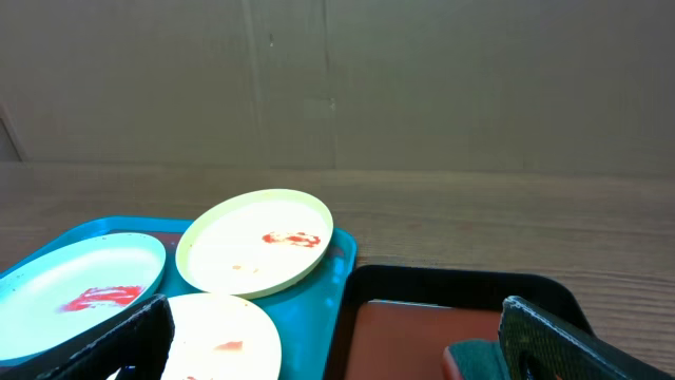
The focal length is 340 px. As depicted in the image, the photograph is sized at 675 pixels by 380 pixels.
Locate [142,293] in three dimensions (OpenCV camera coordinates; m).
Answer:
(-0.202, 0.111, 0.358)

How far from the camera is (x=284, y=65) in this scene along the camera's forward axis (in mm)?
600

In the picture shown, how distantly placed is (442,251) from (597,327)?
156 mm

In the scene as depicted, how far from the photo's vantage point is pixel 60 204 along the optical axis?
1.976ft

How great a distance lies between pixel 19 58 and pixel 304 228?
0.78 meters

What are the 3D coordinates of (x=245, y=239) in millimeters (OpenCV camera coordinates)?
(-112, 64, 430)

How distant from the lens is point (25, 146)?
2.742ft

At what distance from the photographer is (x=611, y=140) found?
0.52 meters

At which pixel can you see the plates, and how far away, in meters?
[253,248], 0.413 meters

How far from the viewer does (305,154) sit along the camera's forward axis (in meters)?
0.66

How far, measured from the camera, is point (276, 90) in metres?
0.62

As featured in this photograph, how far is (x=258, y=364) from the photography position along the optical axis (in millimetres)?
272

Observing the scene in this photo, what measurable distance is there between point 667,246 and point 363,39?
1.569 feet

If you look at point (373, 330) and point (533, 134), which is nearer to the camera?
point (373, 330)

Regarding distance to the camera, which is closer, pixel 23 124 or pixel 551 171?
pixel 551 171

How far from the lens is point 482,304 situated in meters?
0.31

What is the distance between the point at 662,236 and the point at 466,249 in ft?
0.75
